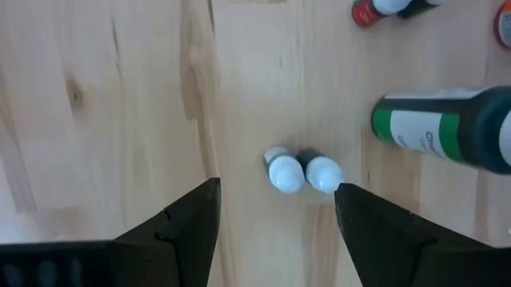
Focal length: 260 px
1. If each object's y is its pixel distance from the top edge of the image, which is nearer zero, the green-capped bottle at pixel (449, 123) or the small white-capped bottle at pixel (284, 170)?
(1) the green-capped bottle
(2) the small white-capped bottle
(1)
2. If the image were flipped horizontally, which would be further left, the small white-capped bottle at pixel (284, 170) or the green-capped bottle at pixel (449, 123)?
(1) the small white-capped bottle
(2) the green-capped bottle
(2)
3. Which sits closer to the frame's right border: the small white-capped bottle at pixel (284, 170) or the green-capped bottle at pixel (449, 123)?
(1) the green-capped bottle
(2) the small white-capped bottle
(1)
